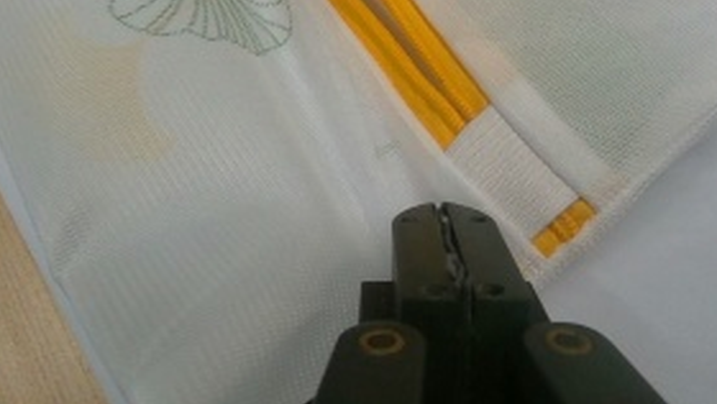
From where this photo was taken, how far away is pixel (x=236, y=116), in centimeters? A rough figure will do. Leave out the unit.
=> 13
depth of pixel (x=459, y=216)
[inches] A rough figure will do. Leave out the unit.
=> 4
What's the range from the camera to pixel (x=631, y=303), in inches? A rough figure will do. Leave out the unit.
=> 4
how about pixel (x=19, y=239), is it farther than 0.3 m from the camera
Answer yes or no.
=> No.
